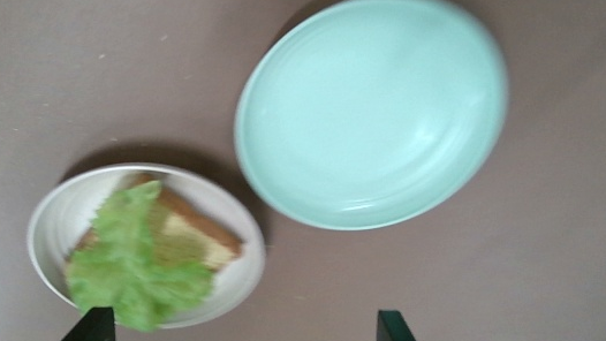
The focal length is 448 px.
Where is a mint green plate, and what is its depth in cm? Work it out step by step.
Pixel: (370, 110)
Endpoints: (244, 175), (499, 48)
Span in the image = √((499 − 244)² + (175 − 48)²) = 285 px
Physical span ≈ 21.4 cm
Distance from the camera = focal length × physical span ÷ span in the image = 448 × 21.4 ÷ 285 = 33.6 cm
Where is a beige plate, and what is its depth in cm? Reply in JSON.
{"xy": [44, 225], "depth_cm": 36.9}
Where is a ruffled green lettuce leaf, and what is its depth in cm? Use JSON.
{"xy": [134, 267], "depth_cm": 36.5}
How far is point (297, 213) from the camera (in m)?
0.376
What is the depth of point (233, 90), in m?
0.336
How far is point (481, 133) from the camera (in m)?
0.347
